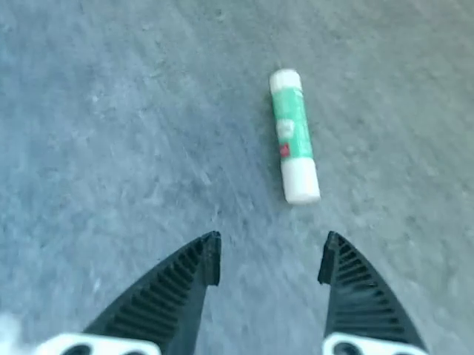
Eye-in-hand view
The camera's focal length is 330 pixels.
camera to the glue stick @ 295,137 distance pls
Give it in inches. Close to 8 inches.
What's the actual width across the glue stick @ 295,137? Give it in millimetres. Roughly 19 millimetres.
